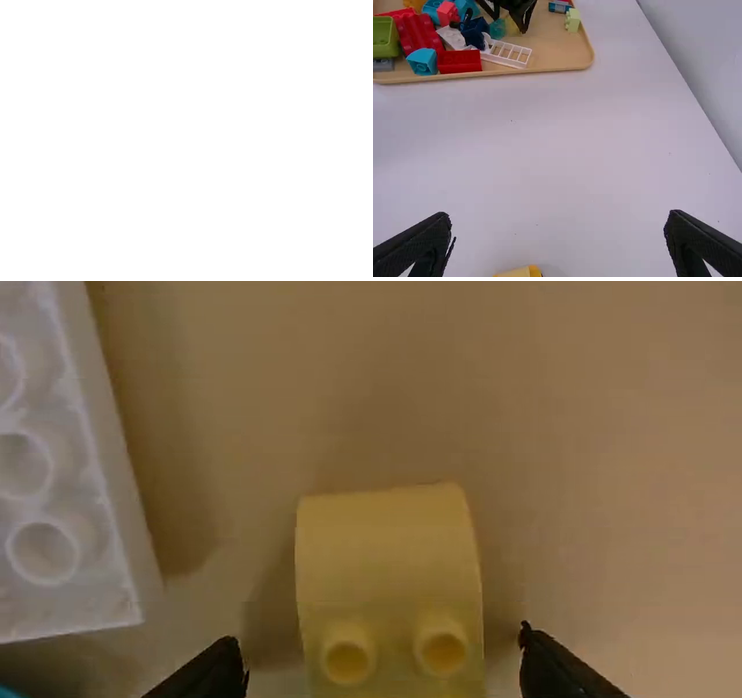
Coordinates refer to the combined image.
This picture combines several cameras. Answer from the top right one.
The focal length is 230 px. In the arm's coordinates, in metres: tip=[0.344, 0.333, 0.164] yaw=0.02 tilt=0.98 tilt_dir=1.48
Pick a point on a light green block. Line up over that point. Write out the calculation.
Light green block: pixel (572, 20)
Spot straight below the gripper: (534, 253)
Gap right in the image ~ 0.051 m
Gap up in the image ~ 0.400 m
Image right, in the arm's axes = (cos(yaw), sin(yaw)) = (cos(0.02), sin(0.02)) = (1.000, 0.020)
Image up, in the arm's axes = (-sin(yaw), cos(yaw)) = (-0.020, 1.000)
Move = gap right * image right + gap up * image up = 0.051 * (1.000, 0.020) + 0.400 * (-0.020, 1.000) = (0.043, 0.401) m
Goal = tip + move = (0.344, 0.333) + (0.043, 0.401) = (0.387, 0.734) m
Length of the move = sqrt(0.043**2 + 0.401**2) = 0.403 m
Lined up already (within 0.02 m)? 0.403 >= 0.02, so no
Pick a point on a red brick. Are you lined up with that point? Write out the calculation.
Red brick: pixel (459, 62)
Spot straight below the gripper: (534, 253)
Gap right in the image ~ -0.131 m
Gap up in the image ~ 0.263 m
Image right, in the arm's axes = (cos(yaw), sin(yaw)) = (cos(0.02), sin(0.02)) = (1.000, 0.020)
Image up, in the arm's axes = (-sin(yaw), cos(yaw)) = (-0.020, 1.000)
Move = gap right * image right + gap up * image up = -0.131 * (1.000, 0.020) + 0.263 * (-0.020, 1.000) = (-0.136, 0.260) m
Goal = tip + move = (0.344, 0.333) + (-0.136, 0.260) = (0.208, 0.593) m
Length of the move = sqrt((-0.136)**2 + 0.260**2) = 0.293 m
Lined up (within 0.02 m)? 0.293 >= 0.02, so no
